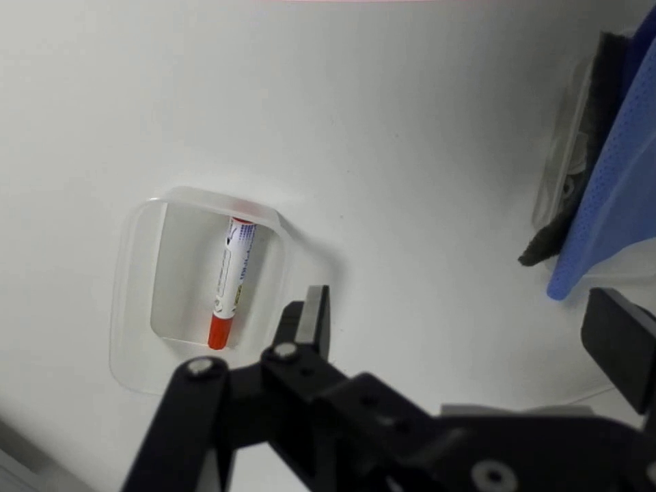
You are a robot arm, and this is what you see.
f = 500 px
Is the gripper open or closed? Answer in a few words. It is open.
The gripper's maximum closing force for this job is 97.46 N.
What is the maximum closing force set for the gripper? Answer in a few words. 97.46 N
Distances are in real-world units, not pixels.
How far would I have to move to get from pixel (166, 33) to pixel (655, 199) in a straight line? Approximately 34.5 cm.
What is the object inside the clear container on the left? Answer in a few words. A red and white marker.
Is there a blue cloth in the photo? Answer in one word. Yes
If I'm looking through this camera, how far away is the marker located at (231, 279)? Approximately 40.2 cm.
